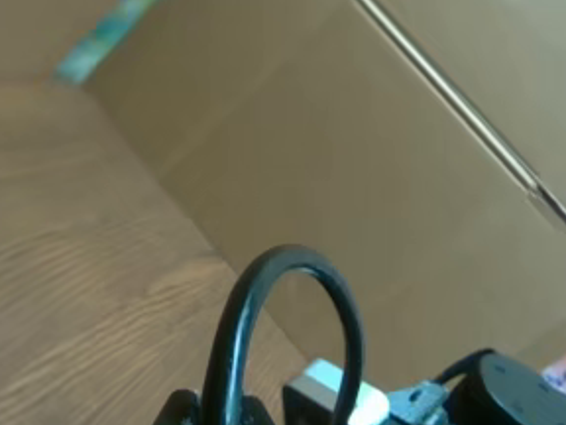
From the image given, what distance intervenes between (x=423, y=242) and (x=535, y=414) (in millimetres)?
648

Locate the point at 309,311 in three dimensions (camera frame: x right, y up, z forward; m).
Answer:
(0.040, -0.157, 1.031)

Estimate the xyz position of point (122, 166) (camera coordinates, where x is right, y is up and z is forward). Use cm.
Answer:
(-25.2, 7.2, 98.2)

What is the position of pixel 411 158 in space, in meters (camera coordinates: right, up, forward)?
(0.184, 0.079, 0.948)

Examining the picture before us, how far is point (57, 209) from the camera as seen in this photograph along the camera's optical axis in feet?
2.540

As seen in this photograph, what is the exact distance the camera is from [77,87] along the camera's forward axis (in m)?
1.038

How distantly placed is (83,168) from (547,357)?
28.15 inches

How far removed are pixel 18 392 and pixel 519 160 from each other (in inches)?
27.81

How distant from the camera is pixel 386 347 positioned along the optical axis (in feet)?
3.313

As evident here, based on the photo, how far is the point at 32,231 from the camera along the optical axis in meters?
0.707

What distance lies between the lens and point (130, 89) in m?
1.045

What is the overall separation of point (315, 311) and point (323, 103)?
0.327 metres

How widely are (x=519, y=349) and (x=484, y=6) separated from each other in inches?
19.17

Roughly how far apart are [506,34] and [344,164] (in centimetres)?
28.3

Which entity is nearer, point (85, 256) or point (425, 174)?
point (85, 256)

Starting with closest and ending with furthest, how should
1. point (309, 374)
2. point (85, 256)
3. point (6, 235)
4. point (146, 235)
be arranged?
point (309, 374) < point (6, 235) < point (85, 256) < point (146, 235)

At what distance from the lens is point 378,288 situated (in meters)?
0.995

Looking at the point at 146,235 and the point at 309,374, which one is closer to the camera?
the point at 309,374

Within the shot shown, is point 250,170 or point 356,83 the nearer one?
point 356,83

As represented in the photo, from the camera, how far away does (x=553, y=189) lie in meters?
0.911

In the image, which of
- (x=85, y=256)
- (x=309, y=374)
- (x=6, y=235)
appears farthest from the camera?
(x=85, y=256)

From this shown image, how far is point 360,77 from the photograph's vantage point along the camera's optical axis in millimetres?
947

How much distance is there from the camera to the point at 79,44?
970mm
